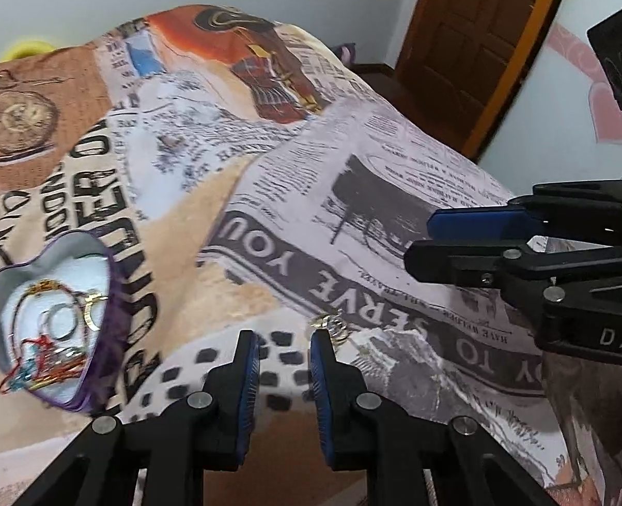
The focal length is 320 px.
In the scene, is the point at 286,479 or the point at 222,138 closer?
the point at 286,479

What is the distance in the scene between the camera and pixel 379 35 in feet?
5.495

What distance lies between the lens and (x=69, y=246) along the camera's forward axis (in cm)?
14.7

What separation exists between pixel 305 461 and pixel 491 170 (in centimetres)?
128.4

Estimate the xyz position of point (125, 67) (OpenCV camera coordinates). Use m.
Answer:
(-0.327, -0.342, 0.429)

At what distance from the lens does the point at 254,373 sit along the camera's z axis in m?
0.096

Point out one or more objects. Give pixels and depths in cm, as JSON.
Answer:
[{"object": "purple heart-shaped tin", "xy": [98, 341], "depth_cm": 12.4}, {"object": "brown door", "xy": [482, 31], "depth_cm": 123.3}]

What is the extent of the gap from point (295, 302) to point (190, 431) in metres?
0.091

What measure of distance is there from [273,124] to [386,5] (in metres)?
1.922

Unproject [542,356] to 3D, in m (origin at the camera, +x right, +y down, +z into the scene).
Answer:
(0.133, 0.057, 0.138)

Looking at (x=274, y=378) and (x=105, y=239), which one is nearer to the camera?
(x=274, y=378)

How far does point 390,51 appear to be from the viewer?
182.1 centimetres

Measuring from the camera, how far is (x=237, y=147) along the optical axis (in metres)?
0.214

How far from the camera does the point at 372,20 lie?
153.8cm

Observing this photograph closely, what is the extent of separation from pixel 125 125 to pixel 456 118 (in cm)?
187.5

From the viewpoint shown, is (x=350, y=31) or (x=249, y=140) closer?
(x=249, y=140)

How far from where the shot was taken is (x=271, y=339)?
0.134 meters

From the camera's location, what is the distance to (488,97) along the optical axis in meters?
1.405
